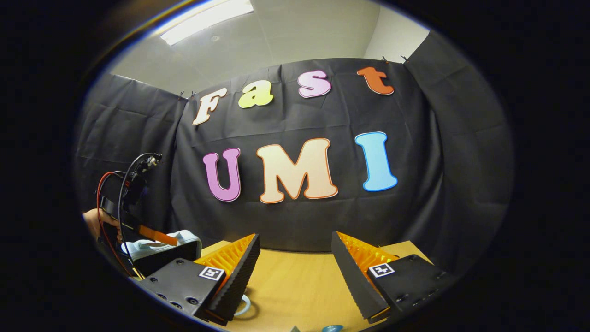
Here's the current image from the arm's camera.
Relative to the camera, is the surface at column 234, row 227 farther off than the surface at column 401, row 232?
yes
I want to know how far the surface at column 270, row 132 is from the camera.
The surface at column 270, row 132 has a depth from the camera of 765 millimetres.
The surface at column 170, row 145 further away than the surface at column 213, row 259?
yes
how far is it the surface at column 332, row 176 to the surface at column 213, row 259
The Euclidean distance from the surface at column 332, row 176 to the surface at column 213, row 259 measures 640 millimetres.
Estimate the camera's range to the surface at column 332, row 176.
The distance between the lens and the surface at column 332, row 176 is 677 millimetres.
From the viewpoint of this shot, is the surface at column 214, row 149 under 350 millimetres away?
no
